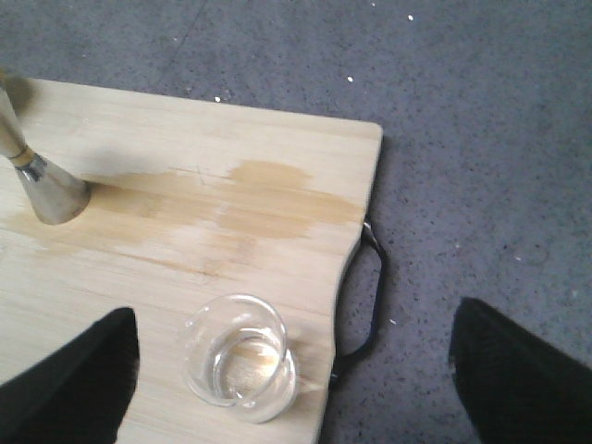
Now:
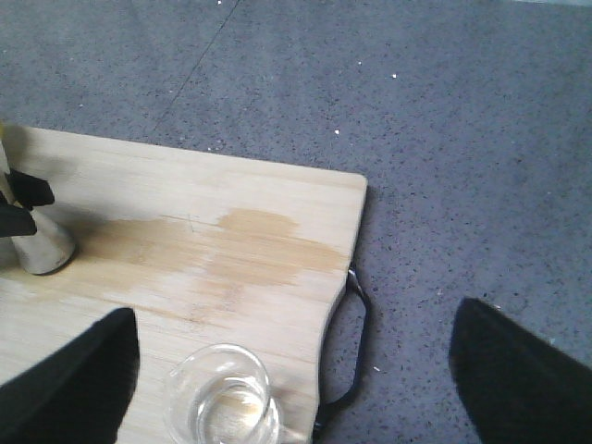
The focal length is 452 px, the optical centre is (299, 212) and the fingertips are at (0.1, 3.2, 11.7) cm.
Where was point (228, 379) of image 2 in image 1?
[243, 330]
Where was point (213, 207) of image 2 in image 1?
[223, 159]
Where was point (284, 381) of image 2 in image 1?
[299, 333]
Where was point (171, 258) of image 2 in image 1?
[182, 211]
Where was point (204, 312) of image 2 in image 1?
[218, 265]
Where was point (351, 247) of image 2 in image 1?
[367, 199]
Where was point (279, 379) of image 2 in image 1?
[295, 331]
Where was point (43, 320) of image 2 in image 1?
[57, 274]
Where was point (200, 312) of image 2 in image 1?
[213, 265]
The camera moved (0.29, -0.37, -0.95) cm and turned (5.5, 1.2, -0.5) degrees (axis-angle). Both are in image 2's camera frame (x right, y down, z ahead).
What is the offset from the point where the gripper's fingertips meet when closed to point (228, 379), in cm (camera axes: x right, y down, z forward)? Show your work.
Match in image 1: (243, 330)
Lens distortion: small
Without the rotation = (243, 330) rotated by (-5.5, -1.2, 0.5) degrees = (230, 378)
Disparity in x = 230 − 228 = 2 px, too small to triangulate
Depth by eye ≈ 26.7 cm
Right of the camera = (x − centre x) × depth ÷ focal length = (228 − 299) × 26.7 ÷ 452 = -4.2 cm
Down from the camera = (y − centre y) × depth ÷ focal length = (379 − 212) × 26.7 ÷ 452 = 9.9 cm
Offset = (right, down, depth) − fingertips = (-4.2, 9.9, 26.7) − (0.1, 3.2, 11.7) = (-4.3, 6.7, 15.0) cm
Between the fingers? no
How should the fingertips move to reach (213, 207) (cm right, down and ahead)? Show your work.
Match in image 1: (223, 159)
Lens distortion: small
Without the rotation = (223, 159) rotated by (-5.5, -1.2, 0.5) degrees = (214, 202)
Disparity in y = 202 − 207 = -5 px, too small to triangulate
Depth by eye ≈ 35.3 cm
Right of the camera = (x − centre x) × depth ÷ focal length = (213 − 299) × 35.3 ÷ 452 = -6.7 cm
Down from the camera = (y − centre y) × depth ÷ focal length = (207 − 212) × 35.3 ÷ 452 = -0.4 cm
Offset = (right, down, depth) − fingertips = (-6.7, -0.4, 35.3) − (0.1, 3.2, 11.7) = (-6.8, -3.6, 23.6) cm
Between the fingers? no
